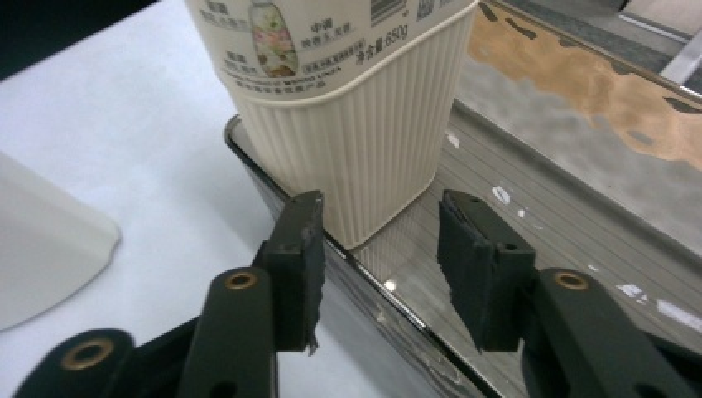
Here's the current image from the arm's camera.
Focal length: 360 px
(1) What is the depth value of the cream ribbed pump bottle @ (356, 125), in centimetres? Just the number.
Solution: 11.9
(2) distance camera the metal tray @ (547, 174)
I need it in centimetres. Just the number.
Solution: 21.6
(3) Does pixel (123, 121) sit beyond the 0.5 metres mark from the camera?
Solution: no
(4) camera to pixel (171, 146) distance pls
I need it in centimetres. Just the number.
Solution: 24.9
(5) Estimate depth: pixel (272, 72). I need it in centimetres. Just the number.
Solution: 9.1
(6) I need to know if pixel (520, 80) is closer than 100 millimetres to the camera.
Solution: no
